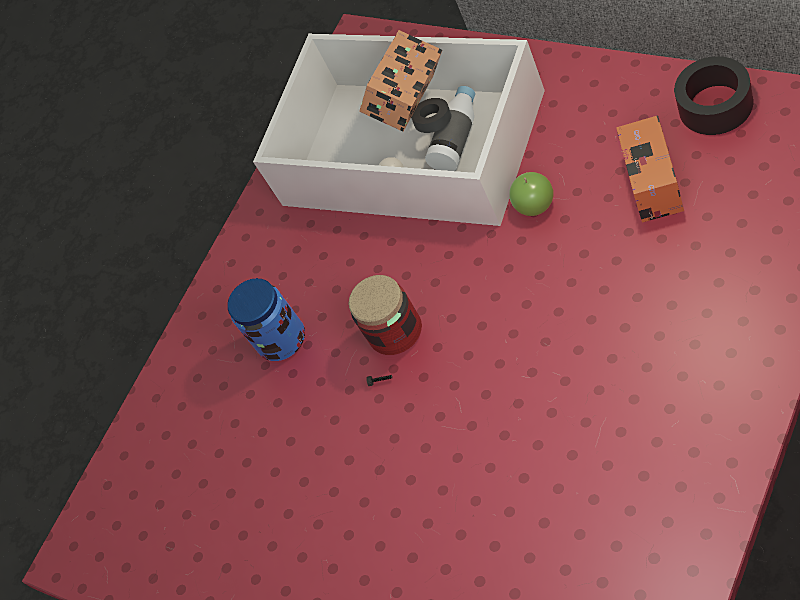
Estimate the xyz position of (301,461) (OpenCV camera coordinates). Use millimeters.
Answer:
(-141, 231, 1895)

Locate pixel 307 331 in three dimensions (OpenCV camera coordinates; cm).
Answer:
(-14.0, 4.8, 201.2)

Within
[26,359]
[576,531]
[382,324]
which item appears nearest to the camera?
[576,531]

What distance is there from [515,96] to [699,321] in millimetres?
450

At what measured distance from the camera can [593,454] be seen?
5.767 ft

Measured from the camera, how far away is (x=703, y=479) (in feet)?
5.550

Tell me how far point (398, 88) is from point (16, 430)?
1.430 meters

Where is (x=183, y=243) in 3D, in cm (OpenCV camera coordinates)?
(-50.7, -13.2, 310.9)

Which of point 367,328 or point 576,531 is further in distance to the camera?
point 367,328

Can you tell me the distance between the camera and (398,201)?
2.031m

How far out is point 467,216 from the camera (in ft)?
6.582

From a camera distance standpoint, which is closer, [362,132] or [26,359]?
[362,132]

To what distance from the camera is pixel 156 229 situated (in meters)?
3.160

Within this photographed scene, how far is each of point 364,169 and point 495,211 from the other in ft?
0.673

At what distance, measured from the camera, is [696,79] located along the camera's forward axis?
6.521 feet

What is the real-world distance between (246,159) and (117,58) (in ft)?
1.961

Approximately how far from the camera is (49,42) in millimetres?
3655

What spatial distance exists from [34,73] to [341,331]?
6.448 feet

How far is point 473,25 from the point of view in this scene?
276.6cm

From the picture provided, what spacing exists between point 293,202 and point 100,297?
111.0cm

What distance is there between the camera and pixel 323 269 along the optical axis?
2065 mm

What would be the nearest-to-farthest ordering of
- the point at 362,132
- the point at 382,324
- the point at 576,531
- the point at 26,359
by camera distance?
the point at 576,531, the point at 382,324, the point at 362,132, the point at 26,359
